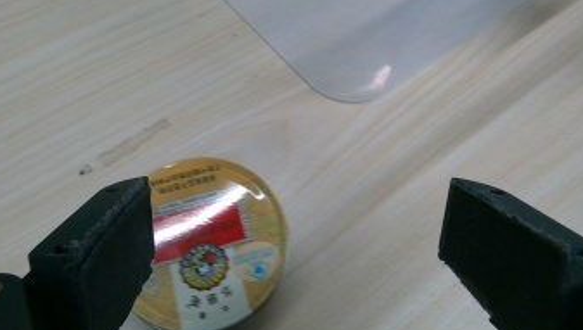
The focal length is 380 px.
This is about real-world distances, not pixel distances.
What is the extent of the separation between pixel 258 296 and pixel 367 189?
0.254 feet

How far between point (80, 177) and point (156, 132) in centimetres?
4.2

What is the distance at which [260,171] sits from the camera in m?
0.183

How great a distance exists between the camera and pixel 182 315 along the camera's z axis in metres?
0.128

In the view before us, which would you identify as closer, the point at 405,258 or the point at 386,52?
the point at 405,258

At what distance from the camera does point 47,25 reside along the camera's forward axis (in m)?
0.217

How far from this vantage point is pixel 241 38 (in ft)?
0.726

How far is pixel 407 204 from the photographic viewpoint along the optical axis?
18.1cm

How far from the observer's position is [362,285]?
6.38 inches

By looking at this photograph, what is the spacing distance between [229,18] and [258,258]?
15.5 cm

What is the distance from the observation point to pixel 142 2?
0.230 m

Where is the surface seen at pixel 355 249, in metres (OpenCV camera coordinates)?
(0.028, 0.038, 0.169)

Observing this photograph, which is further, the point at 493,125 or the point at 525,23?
the point at 525,23

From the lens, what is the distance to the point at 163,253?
0.452ft

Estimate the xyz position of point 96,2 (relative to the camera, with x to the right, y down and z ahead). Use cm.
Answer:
(-12.3, -10.2, 22.9)

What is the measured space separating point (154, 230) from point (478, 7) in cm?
23.4

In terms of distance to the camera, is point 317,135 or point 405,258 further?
point 317,135

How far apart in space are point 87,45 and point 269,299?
0.579 ft

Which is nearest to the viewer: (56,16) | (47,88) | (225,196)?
(225,196)

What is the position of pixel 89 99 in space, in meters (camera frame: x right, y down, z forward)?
(-0.109, -0.035, 0.195)

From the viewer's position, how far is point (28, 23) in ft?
0.713

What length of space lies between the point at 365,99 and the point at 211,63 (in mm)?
88

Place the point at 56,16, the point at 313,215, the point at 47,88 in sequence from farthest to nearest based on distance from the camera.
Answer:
the point at 56,16 > the point at 47,88 > the point at 313,215
